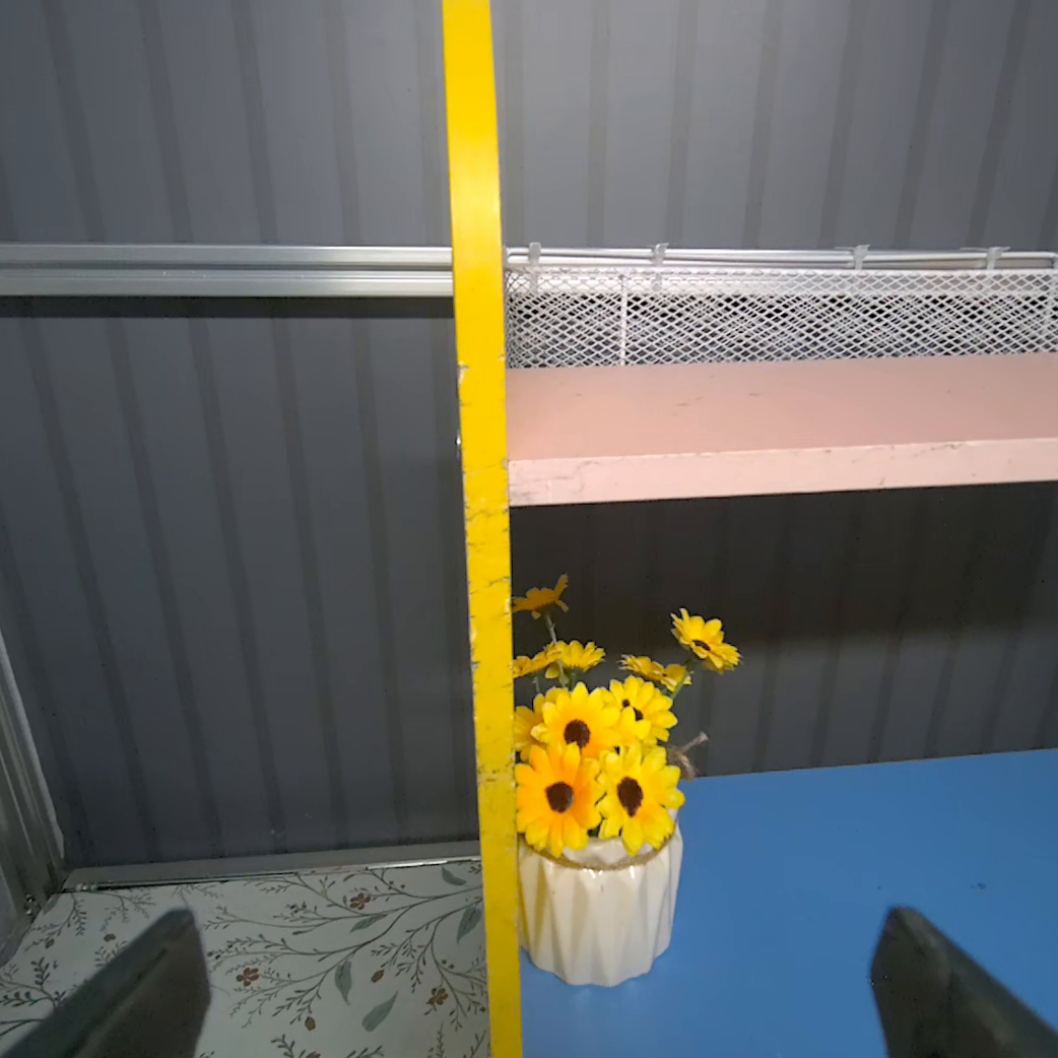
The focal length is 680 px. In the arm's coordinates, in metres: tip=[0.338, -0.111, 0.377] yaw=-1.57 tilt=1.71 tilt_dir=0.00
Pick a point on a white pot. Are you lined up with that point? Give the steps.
White pot: pixel (593, 900)
Spot straight below the gripper: below the image
Error right in the image ≈ 0.029 m
Error up in the image ≈ 0.179 m
Image right, in the arm's axes = (cos(yaw), sin(yaw)) = (cos(-1.57), sin(-1.57)) = (0.001, -1.000)
Image up, in the arm's axes = (-sin(yaw), cos(yaw)) = (1.000, 0.001)
Move = error right * image right + error up * image up = 0.029 * (0.001, -1.000) + 0.179 * (1.000, 0.001) = (0.179, -0.029) m
Goal = tip + move = (0.338, -0.111) + (0.179, -0.029) = (0.517, -0.140) m
Length of the move = sqrt(0.179^2 + (-0.029)^2) = 0.181 m
Lined up (within 0.02 m)? 0.181 >= 0.02, so no
